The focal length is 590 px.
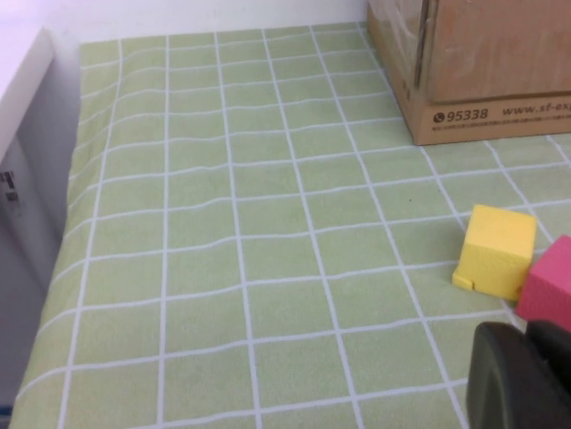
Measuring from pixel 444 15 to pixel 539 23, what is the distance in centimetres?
6.5

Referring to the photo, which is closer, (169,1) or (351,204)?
(351,204)

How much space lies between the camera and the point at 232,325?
0.35 m

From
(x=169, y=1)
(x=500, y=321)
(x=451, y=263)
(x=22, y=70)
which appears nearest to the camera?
(x=500, y=321)

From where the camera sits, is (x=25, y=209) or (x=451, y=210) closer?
(x=451, y=210)

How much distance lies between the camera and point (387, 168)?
455mm

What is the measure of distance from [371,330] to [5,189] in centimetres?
48.2

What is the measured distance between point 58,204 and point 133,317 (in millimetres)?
464

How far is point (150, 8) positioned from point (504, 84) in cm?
37.5

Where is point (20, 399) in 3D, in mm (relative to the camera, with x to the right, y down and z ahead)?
(-144, 100, 324)

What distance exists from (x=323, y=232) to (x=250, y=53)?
0.903 ft

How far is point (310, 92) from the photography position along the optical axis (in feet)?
1.79

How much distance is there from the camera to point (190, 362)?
1.082ft

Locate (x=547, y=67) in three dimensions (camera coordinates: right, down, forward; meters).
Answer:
(0.187, -0.105, 0.425)

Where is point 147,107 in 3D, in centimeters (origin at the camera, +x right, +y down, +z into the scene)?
(-12.4, -9.6, 53.5)

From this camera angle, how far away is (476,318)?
1.130 ft

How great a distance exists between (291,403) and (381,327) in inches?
2.77

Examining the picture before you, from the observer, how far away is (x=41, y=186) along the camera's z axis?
29.57 inches

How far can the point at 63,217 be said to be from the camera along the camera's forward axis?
77.6 centimetres

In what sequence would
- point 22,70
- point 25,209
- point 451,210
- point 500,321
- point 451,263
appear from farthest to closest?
point 25,209, point 22,70, point 451,210, point 451,263, point 500,321

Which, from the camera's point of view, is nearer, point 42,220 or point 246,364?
point 246,364

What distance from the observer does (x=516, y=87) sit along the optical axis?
1.433 ft

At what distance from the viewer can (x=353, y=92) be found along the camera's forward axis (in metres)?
0.54
